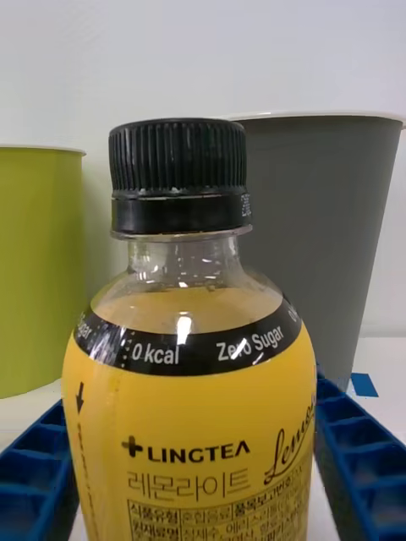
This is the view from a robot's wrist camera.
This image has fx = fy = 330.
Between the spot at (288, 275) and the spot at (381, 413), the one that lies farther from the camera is the spot at (381, 413).
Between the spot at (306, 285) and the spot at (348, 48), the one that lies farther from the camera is the spot at (348, 48).
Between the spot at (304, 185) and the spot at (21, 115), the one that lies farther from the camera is the spot at (21, 115).
